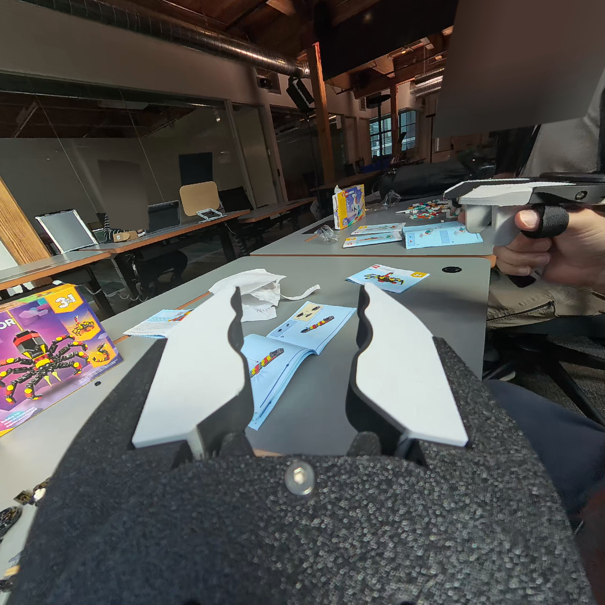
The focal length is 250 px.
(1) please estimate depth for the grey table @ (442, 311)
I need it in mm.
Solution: 388mm
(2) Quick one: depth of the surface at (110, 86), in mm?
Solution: 3238mm
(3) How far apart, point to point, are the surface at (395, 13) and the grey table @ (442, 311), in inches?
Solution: 211.5in
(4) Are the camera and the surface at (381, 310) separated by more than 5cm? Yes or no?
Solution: yes
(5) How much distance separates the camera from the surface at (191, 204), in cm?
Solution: 210.6cm
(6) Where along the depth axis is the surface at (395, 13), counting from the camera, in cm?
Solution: 362.2cm
